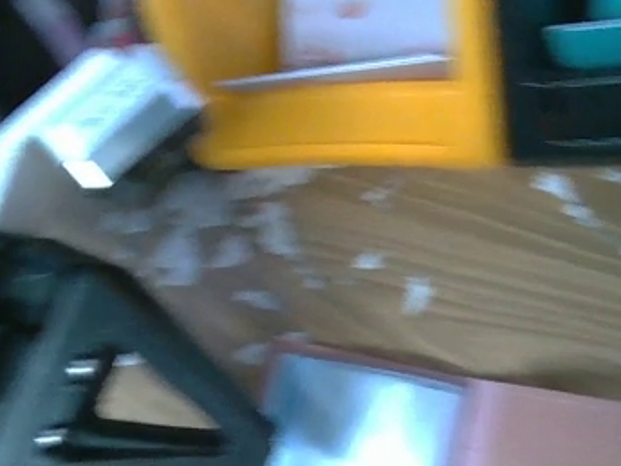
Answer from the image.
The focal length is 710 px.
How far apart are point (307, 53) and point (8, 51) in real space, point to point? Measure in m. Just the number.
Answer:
0.147
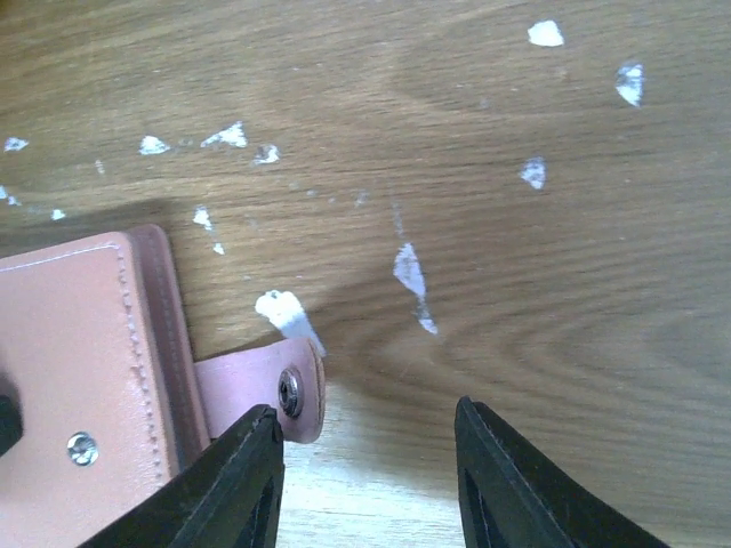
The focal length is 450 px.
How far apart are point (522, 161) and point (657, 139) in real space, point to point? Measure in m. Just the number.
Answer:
0.028
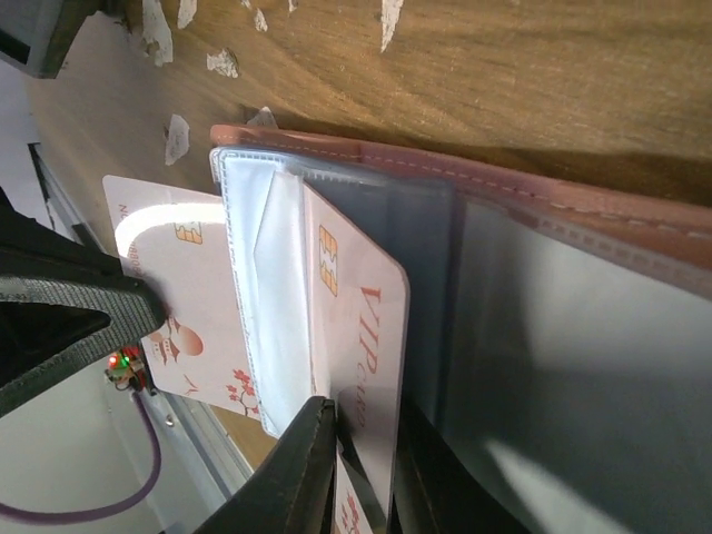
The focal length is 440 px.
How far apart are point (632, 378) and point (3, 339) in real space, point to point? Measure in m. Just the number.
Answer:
0.182
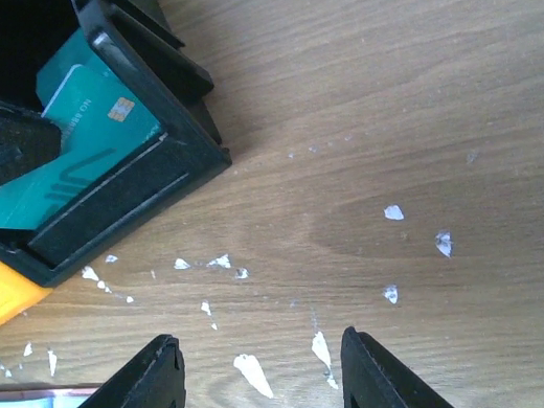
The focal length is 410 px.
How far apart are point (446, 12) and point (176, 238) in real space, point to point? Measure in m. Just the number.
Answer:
0.155
